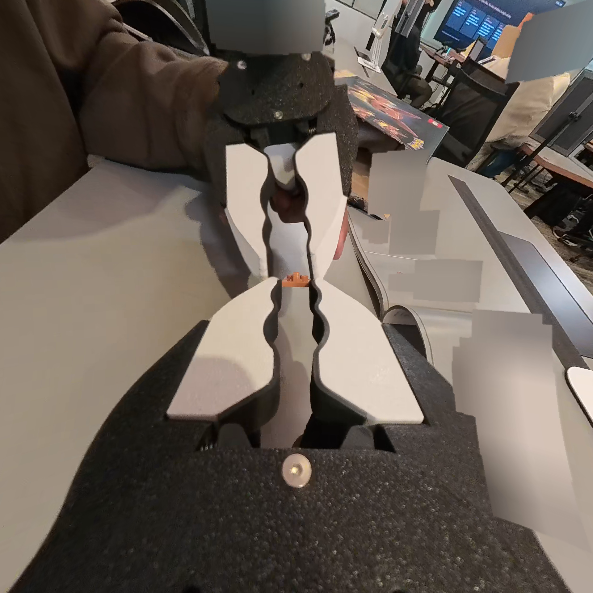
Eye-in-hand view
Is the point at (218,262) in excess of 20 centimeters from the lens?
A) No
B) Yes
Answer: B
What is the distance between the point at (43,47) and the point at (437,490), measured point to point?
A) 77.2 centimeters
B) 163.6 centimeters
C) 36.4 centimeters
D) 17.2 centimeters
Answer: C
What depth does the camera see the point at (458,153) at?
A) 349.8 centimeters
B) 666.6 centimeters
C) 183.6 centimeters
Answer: C
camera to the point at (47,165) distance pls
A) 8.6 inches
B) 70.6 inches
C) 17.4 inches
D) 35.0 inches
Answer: A
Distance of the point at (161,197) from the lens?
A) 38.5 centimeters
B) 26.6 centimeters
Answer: B
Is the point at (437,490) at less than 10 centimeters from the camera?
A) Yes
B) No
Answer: A
